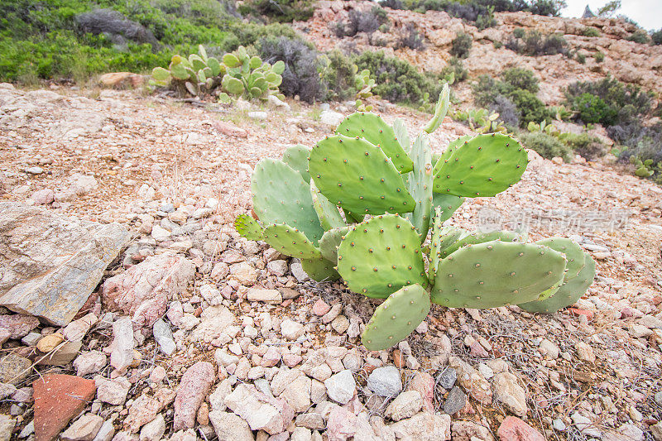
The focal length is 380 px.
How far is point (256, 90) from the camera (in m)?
2.416
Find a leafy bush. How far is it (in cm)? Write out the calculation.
Pixel: (397, 78)
Edges: (353, 58), (438, 95)
Span in pixels = sqrt((438 - 353)**2 + (95 - 58)**2) = 93 px
Actual span ~ 99.5 cm
Depth = focal length * actual span / span in pixels = 380 * 99.5 / 93 = 406.6 cm
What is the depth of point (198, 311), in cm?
85.6
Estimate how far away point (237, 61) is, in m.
2.529
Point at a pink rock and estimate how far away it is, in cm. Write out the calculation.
Pixel: (148, 287)
Edges: (108, 308), (192, 263)
Span in pixels = sqrt((192 - 108)**2 + (308 - 263)**2) = 95 px
Actual span ~ 21.0 cm
Depth = focal length * actual span / span in pixels = 380 * 21.0 / 95 = 84.0 cm
